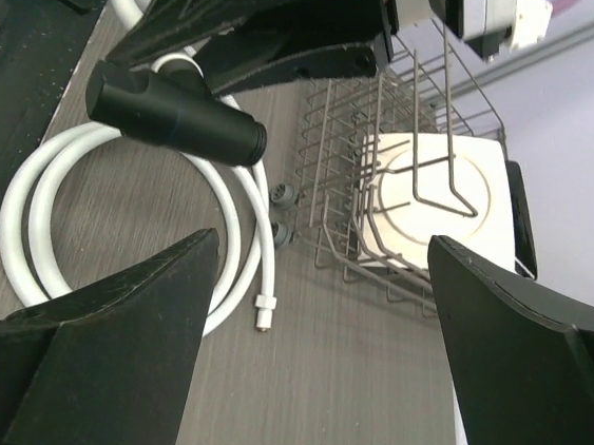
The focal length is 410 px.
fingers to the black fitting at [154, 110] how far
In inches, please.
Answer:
Roughly 2.9 inches.
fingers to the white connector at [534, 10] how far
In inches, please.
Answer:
Roughly 5.2 inches.
